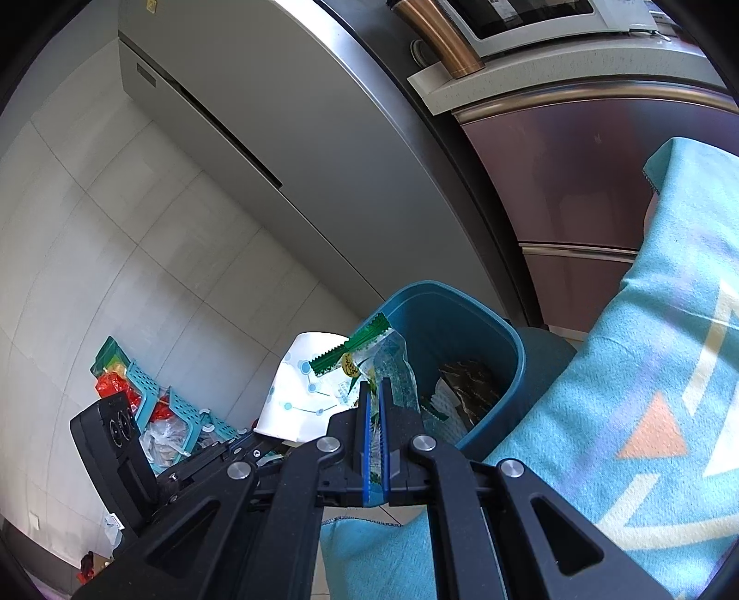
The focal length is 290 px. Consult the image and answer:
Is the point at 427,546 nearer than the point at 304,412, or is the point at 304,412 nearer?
the point at 427,546

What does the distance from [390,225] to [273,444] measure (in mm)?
566

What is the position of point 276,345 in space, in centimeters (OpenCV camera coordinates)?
(-45.9, 12.8, 131.7)

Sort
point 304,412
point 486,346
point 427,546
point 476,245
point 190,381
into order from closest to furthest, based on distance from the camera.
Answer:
point 427,546 < point 304,412 < point 486,346 < point 476,245 < point 190,381

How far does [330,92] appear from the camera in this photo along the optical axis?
0.363m

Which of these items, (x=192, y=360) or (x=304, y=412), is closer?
(x=304, y=412)

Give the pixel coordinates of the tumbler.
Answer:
[443, 36]

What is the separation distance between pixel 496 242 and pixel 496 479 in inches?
24.15

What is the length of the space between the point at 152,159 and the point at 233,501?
138.8 centimetres

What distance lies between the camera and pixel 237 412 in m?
1.223

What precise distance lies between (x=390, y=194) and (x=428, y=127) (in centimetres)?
16.4

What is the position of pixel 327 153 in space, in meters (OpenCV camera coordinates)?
(-0.092, -0.350, 0.519)

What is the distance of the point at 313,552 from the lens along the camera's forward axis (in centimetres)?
4.8

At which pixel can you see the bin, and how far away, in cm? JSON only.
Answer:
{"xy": [489, 333], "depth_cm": 23.7}

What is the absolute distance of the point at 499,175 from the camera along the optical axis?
0.445 metres

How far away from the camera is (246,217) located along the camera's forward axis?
3.702 ft

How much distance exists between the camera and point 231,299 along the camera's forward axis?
1.156 m

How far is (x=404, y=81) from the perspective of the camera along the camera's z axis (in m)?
0.367

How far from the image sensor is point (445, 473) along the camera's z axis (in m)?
0.065
